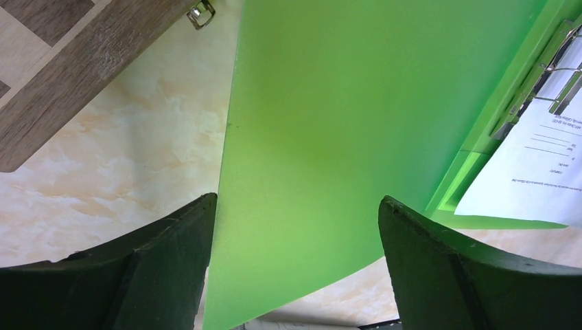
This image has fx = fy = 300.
<question>Would the tool's pointing direction hit within 0.039 meters of the green sheet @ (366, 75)? Yes or no?</question>
<answer>No.</answer>
<question>How far must the end effector move forward until its tips are level with the green sheet?</question>
<answer>0.094 meters.</answer>
